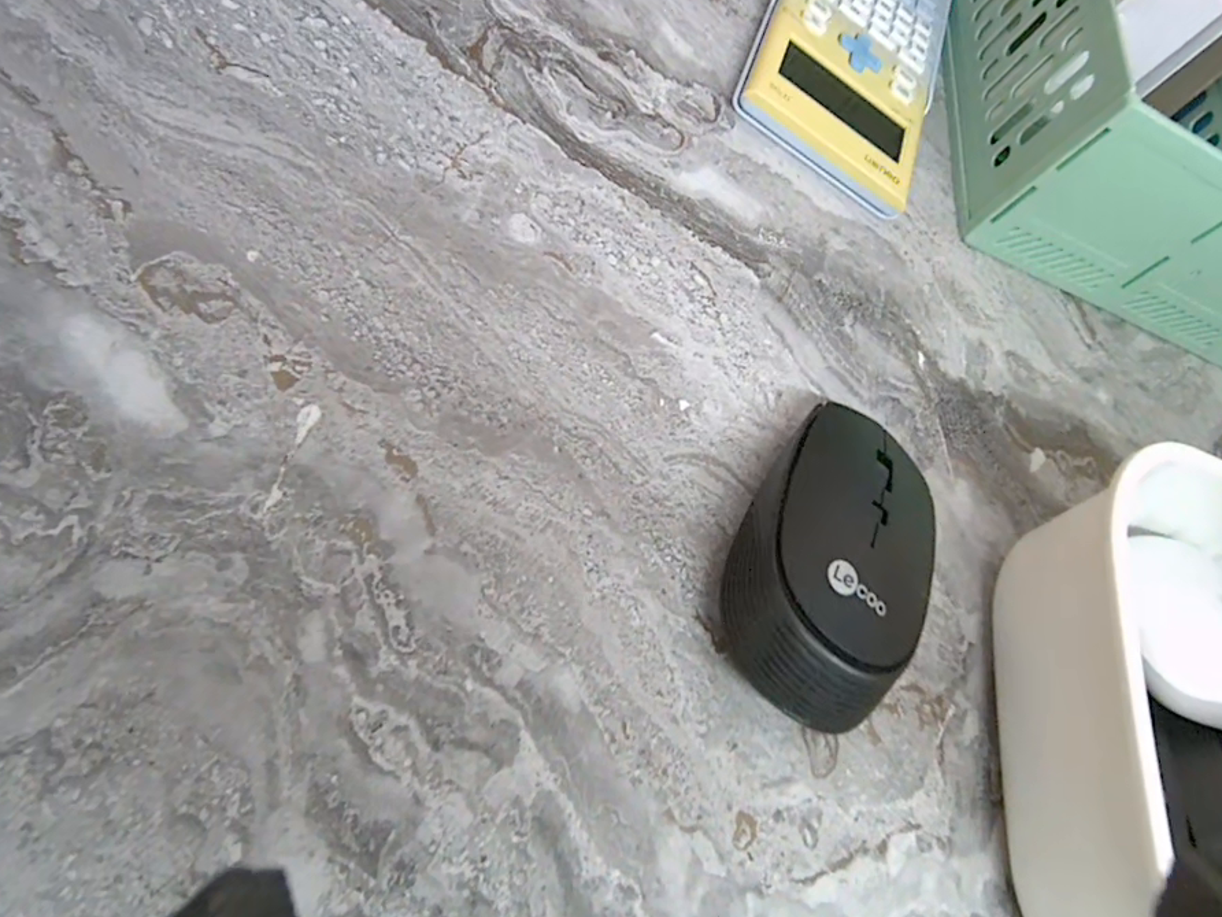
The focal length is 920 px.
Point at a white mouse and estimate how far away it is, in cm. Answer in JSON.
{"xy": [1210, 669], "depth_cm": 28.5}
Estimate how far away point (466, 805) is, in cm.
20.7
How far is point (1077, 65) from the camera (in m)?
0.36
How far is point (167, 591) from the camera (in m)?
0.20
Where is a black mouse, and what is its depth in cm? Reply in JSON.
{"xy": [826, 577], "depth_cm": 24.5}
